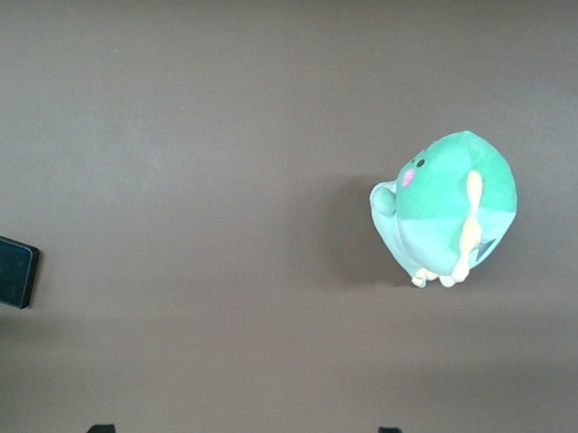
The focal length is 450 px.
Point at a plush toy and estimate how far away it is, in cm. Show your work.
Position in the image: (446, 211)
Edge pixels: (412, 159), (486, 257)
Apparent size = sqrt((486 - 412)^2 + (257 - 159)^2) = 123 px
Actual size: about 10.9 cm
Depth = focal length * actual size / apparent size = 450 * 10.9 / 123 = 39.9 cm
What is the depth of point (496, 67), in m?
0.52
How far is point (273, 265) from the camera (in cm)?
57.0
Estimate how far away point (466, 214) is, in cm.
36.6
